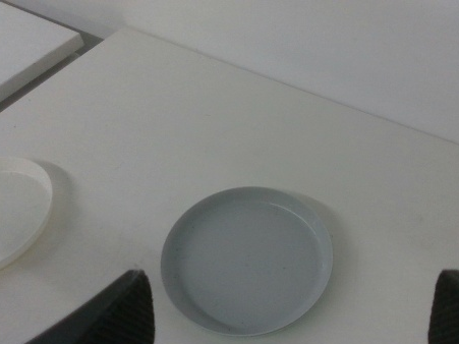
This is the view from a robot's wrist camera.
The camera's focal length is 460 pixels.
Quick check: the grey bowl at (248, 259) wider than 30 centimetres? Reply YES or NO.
NO
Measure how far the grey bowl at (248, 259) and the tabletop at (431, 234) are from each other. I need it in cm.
21.1
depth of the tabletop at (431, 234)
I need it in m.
0.531
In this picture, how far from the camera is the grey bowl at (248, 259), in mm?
515
